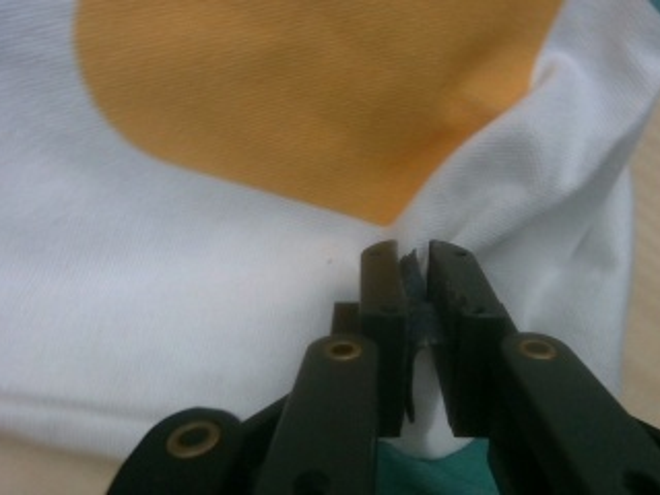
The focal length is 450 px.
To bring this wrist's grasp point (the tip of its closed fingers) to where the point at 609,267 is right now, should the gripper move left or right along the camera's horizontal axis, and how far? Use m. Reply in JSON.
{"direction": "right", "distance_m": 0.061}

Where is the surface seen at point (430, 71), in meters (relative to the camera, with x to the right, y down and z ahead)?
(0.032, -0.057, 0.142)

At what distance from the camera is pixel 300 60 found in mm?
142

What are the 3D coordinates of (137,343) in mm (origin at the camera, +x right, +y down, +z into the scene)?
(-41, 21, 100)

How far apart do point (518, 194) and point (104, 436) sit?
0.354 ft

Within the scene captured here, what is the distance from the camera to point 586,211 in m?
0.13

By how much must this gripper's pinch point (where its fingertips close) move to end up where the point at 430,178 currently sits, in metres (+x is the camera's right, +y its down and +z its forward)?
(0.008, -0.025, 0.008)

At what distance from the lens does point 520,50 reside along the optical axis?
0.14m

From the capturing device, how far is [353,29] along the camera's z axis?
143 mm

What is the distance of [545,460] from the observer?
5.1 cm

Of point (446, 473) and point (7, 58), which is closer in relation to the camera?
point (446, 473)

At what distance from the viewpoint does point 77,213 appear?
11.4 centimetres

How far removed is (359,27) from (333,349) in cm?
11.4

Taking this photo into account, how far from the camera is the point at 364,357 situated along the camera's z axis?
67 millimetres

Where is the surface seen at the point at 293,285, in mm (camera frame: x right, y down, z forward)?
(-9, 9, 111)

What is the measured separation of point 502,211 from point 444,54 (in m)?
0.06

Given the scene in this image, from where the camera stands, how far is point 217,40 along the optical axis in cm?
14.2

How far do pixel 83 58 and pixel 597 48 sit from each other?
15.5 centimetres

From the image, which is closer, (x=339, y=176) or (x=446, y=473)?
(x=446, y=473)

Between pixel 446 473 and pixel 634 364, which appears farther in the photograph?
pixel 634 364

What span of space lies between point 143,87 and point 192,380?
8.1 cm

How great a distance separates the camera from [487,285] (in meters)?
0.08

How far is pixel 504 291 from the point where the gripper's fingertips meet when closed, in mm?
28

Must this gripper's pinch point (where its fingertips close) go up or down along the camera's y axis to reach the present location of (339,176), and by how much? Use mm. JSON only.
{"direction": "up", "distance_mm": 27}

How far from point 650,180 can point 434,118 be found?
89 millimetres
